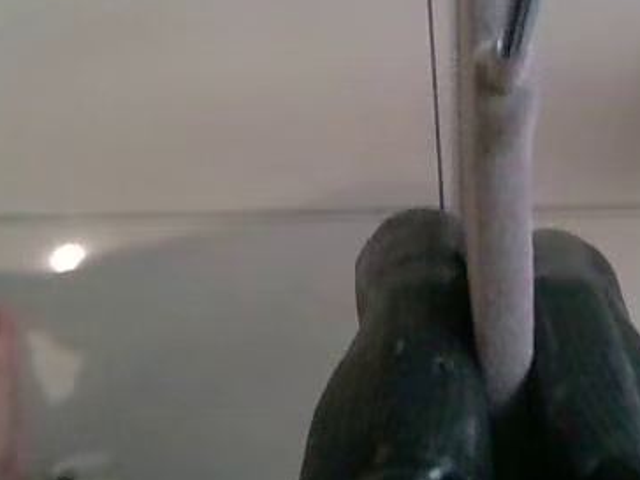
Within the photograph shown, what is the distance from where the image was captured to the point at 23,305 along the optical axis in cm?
87.9

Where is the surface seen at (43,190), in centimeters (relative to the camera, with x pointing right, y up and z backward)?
(-30.6, 5.6, -83.7)

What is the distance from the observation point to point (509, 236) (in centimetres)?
6.5

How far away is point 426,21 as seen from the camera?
1.943ft

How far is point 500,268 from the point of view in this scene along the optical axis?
6.4 centimetres

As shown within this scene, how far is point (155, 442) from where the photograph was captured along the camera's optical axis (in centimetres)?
85.3

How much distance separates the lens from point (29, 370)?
0.905m

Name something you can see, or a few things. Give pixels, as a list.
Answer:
- pale hanger (486, 199)

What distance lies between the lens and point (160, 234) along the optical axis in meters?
0.794

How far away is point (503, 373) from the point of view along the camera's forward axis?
0.063m
